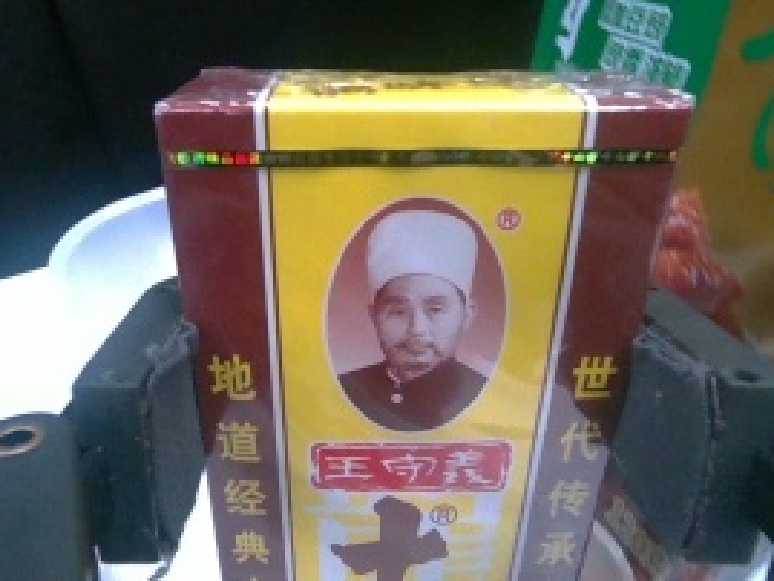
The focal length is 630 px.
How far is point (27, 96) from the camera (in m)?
0.97
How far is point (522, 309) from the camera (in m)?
0.07
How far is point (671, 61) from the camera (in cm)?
11.5
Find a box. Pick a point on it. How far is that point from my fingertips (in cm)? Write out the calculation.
Where the fingertips would meet: at (393, 329), depth ≈ 11.2 cm
Box: at (415, 214), depth ≈ 6.9 cm
Ahead = object depth - fingertip depth = 6.9 - 11.2 = -4.3 cm
Right of the fingertips ≈ -0.1 cm
Down from the fingertips ≈ -1.6 cm
Distance = √(ahead² + right² + down²) = √((-4.3)² + (-0.1)² + (-1.6)²) = 4.6 cm
